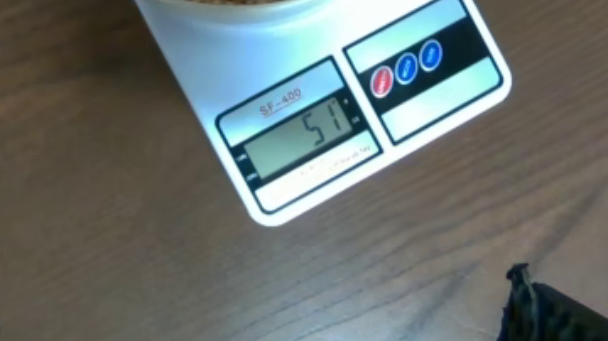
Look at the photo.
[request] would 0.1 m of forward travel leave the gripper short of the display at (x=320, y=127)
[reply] Yes
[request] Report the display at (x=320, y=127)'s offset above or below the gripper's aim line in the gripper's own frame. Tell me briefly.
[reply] Move 0.051 m down.
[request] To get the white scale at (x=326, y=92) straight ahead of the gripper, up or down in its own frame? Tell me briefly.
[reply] Go down.
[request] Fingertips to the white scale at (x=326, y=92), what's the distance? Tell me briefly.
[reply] 0.188 m away.
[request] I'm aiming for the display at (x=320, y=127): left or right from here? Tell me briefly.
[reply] Looks like right.
